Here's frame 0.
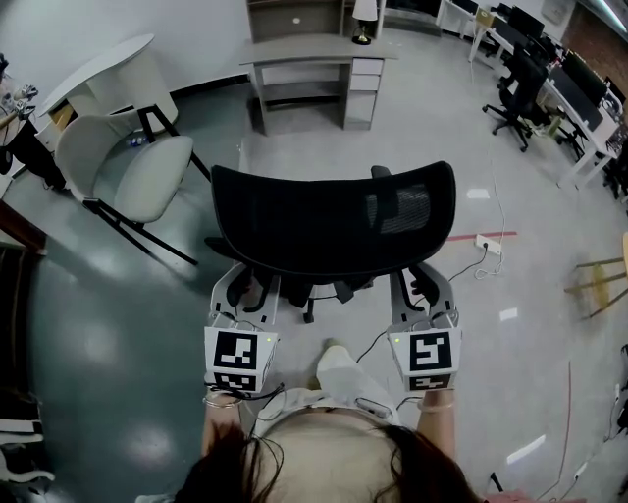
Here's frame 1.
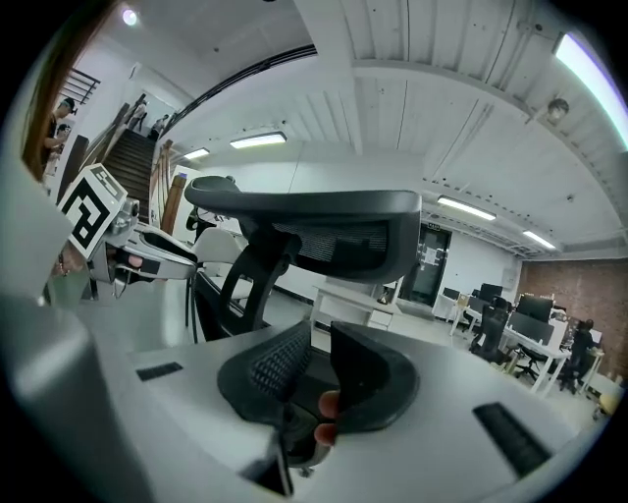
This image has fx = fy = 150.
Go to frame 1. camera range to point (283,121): 1.82 m
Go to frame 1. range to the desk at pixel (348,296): 1.57 m
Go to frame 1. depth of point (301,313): 1.84 m
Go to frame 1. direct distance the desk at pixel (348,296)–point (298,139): 2.65 m
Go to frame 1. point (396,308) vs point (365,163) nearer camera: point (396,308)
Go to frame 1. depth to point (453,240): 3.46 m
